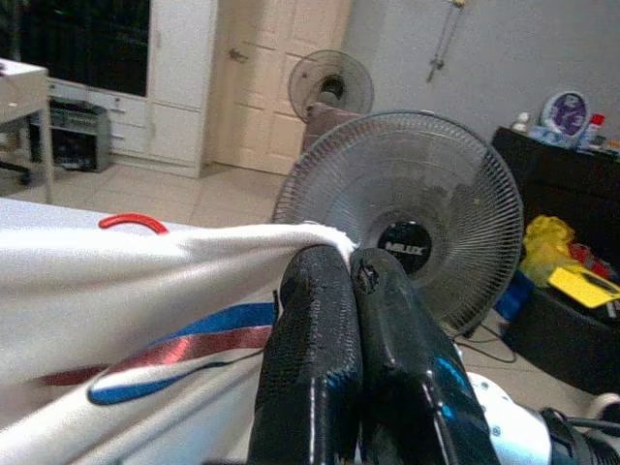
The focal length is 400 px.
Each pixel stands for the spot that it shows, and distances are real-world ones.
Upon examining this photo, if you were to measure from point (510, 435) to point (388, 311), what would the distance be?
216 mm

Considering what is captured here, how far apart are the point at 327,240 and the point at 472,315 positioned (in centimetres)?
69.6

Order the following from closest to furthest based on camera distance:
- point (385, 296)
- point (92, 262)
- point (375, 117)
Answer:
1. point (385, 296)
2. point (92, 262)
3. point (375, 117)

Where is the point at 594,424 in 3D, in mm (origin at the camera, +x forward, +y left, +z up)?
(279, -200, -138)

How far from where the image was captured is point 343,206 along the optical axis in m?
0.66

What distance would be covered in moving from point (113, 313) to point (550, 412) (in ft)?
0.88

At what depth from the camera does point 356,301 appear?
7.5cm

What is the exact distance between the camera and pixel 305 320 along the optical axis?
6.4 centimetres

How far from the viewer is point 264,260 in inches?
4.00

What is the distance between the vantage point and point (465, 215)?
0.67 m

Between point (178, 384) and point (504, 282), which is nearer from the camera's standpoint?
point (178, 384)

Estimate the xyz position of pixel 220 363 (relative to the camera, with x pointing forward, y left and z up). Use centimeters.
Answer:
(11.1, 2.7, -3.7)

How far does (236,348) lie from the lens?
0.368 ft

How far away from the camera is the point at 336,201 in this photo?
0.66 m

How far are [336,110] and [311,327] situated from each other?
0.84 metres

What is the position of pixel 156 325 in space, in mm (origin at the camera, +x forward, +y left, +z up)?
(107, 44, -26)

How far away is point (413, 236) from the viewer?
677 mm

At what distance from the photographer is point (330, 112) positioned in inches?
33.37

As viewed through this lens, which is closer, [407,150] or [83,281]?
[83,281]

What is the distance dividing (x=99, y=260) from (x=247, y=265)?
3.7 centimetres

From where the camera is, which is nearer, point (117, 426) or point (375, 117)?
point (117, 426)

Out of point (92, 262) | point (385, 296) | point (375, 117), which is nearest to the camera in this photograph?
point (385, 296)

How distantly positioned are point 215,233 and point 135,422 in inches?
2.18
